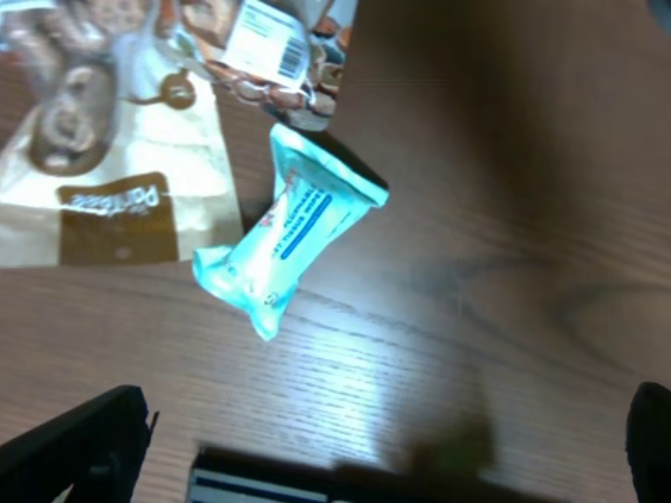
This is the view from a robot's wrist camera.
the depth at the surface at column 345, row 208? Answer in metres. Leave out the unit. 0.293
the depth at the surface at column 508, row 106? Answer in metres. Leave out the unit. 0.306
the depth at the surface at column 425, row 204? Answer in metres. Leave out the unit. 0.320
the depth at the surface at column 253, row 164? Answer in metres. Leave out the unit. 0.322
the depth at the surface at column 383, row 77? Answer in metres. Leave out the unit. 0.308
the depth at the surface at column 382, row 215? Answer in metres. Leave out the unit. 0.323
